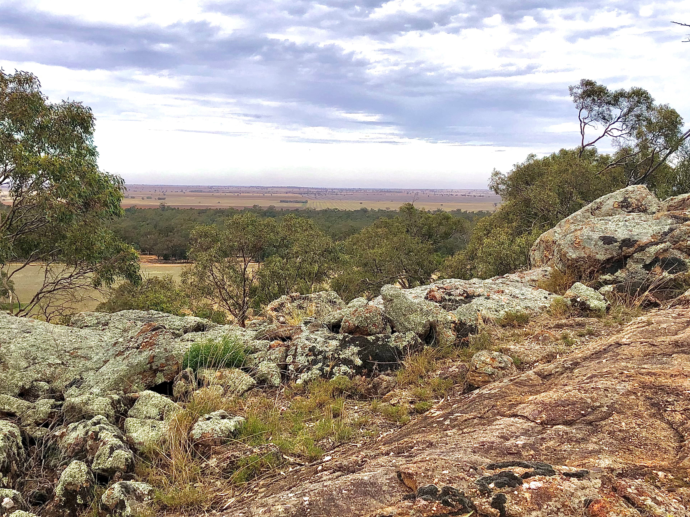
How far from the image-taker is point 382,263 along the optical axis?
24190 mm

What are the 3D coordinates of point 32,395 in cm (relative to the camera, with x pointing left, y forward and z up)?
(345, 475, -152)

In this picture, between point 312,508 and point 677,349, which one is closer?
point 312,508

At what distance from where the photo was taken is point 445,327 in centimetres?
610

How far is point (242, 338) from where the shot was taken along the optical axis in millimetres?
6277

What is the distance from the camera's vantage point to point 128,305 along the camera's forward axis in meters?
13.5

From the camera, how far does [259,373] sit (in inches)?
209

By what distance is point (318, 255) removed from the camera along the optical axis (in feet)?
59.8

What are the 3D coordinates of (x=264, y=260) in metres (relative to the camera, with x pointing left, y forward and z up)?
(3.39, 18.17, -0.10)

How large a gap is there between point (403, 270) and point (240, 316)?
588 inches

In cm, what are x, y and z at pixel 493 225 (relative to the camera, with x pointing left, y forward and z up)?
(-814, 2368, 181)

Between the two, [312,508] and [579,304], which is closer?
[312,508]

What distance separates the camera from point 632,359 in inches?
164

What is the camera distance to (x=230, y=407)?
4.50 metres

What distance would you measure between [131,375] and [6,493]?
1944mm

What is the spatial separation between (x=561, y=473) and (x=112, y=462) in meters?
3.19

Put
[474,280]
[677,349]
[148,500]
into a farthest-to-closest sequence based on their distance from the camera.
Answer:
[474,280] → [677,349] → [148,500]

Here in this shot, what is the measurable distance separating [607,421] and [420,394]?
6.21ft

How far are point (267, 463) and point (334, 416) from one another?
1.01 metres

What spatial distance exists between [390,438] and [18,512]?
8.81 feet

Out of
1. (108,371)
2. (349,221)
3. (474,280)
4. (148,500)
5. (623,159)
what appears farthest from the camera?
(349,221)

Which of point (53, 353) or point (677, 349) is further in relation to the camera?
point (53, 353)

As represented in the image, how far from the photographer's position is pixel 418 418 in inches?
163
